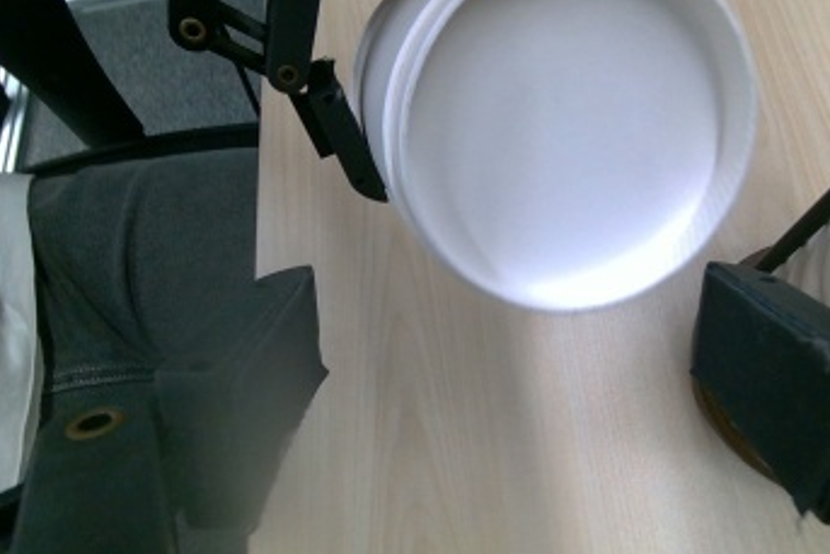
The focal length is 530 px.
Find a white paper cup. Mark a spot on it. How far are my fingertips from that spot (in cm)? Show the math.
Where the fingertips would meet: at (503, 293), depth: about 11.2 cm
White paper cup: at (557, 85), depth: about 12.4 cm
Forward = object depth - fingertip depth = 12.4 - 11.2 = 1.2 cm
Right of the fingertips: about 1.4 cm
Down from the fingertips: about -4.8 cm
Straight-line distance = sqrt(forward^2 + right^2 + down^2) = sqrt(1.2^2 + 1.4^2 + (-4.8)^2) = 5.1 cm
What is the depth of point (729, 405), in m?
0.091
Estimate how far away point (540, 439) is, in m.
0.221
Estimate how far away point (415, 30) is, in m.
0.117
